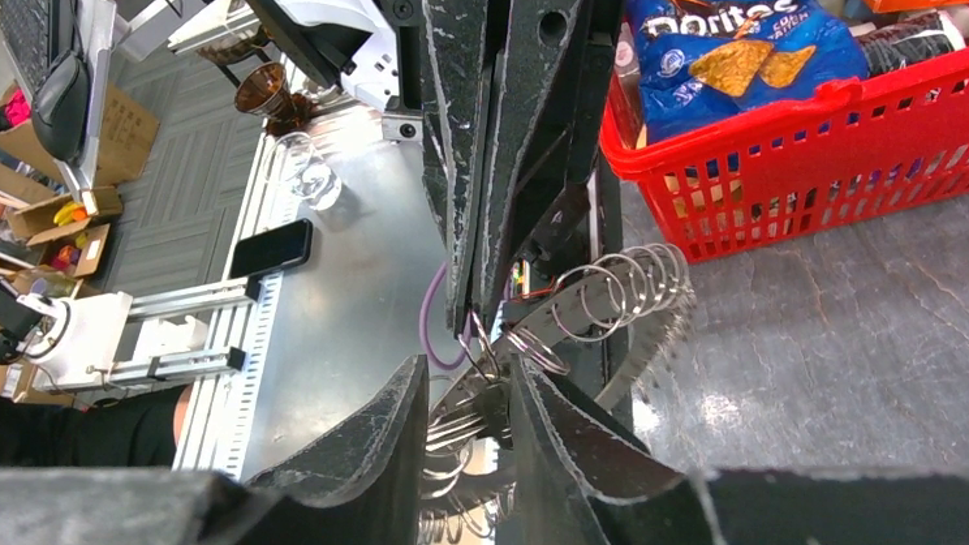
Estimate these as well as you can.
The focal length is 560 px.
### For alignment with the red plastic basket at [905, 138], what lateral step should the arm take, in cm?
right 32.3

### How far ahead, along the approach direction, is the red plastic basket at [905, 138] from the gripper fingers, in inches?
10.6

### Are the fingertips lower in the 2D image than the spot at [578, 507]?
no

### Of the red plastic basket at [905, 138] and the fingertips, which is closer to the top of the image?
the red plastic basket at [905, 138]

